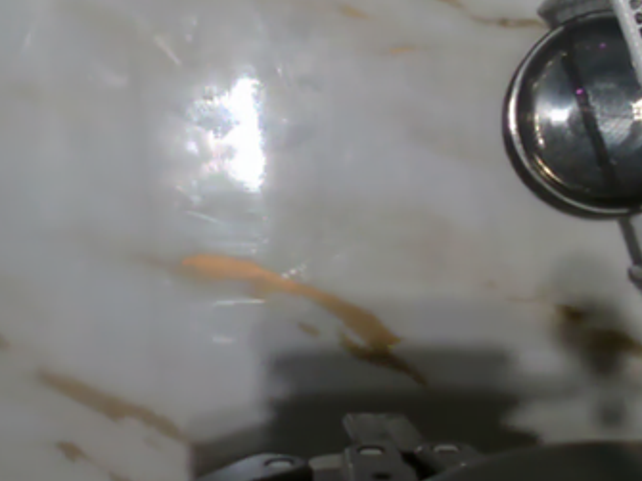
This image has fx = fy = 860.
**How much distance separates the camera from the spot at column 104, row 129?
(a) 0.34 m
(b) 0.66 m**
a

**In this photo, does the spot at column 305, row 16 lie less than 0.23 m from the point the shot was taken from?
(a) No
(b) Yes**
a

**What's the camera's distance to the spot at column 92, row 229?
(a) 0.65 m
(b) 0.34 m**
b

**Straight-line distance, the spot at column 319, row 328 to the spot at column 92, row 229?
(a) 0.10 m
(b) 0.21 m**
a

